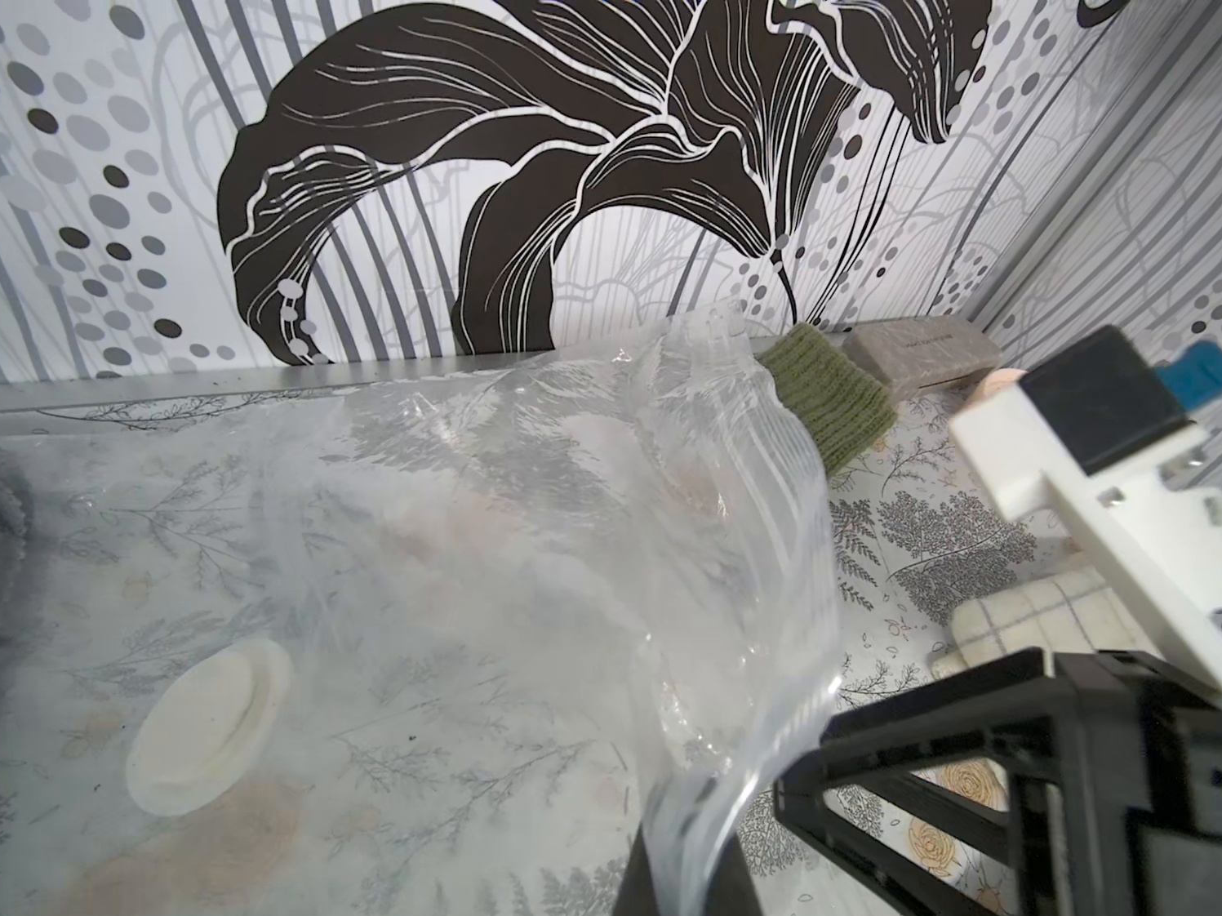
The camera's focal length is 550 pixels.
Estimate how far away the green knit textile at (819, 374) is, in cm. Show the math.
True size ≈ 10.5 cm
Edge pixels: (791, 329), (866, 448)
Apparent size = √((866 − 791)² + (448 − 329)²) = 141 px
Distance = focal length × true size ÷ apparent size = 550 × 10.5 ÷ 141 = 41.0 cm
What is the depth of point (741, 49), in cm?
33.7
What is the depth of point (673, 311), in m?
0.47
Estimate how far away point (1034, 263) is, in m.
0.56
